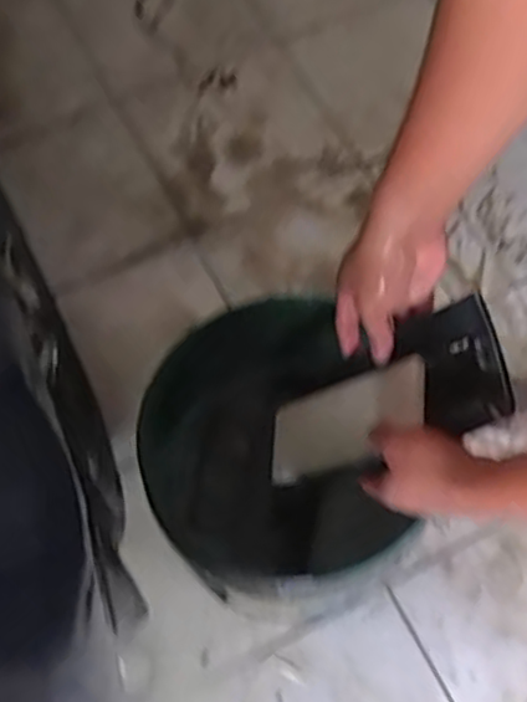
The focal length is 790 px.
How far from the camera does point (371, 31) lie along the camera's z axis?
1461mm

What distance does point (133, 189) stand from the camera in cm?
128.3

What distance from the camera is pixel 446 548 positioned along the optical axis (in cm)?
100.5

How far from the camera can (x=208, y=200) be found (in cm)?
131.3

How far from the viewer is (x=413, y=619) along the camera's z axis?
97.3cm

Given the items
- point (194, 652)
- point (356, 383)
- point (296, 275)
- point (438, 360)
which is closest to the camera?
point (438, 360)

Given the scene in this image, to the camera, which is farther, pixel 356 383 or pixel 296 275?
pixel 296 275

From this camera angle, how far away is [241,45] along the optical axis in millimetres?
1495

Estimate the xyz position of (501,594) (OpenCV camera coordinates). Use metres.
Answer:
(0.305, 0.311, 0.979)

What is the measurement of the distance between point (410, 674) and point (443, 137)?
68.8cm

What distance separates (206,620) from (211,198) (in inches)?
26.56

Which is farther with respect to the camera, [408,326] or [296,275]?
[296,275]

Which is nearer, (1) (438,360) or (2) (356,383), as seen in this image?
(1) (438,360)

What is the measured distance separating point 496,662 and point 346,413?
18.40 inches

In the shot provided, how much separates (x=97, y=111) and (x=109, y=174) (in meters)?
0.20

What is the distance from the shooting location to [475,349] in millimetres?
606

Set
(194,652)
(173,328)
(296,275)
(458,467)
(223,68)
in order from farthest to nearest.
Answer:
(223,68), (173,328), (296,275), (194,652), (458,467)

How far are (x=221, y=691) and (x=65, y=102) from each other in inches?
39.16

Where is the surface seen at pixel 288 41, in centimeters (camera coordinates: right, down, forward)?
(4.8, -55.7, 149.3)

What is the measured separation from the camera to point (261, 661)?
946 millimetres

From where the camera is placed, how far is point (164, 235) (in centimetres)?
127.1

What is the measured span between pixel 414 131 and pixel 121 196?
2.661ft

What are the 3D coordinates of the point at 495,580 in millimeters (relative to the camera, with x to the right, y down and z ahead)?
(299, 296, 987)
